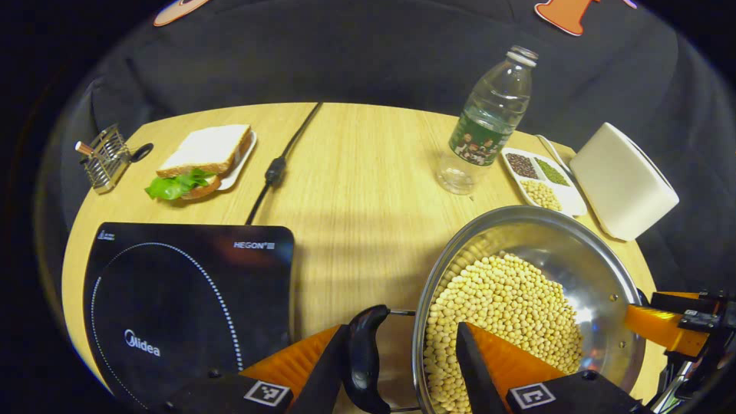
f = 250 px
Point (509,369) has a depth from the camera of 7.0 cm.
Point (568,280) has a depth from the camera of 18.4 cm.
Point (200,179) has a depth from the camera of 23.1 cm.
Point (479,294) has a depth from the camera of 18.2 cm.
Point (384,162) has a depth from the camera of 32.0 cm.
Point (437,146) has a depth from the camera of 36.2 cm.
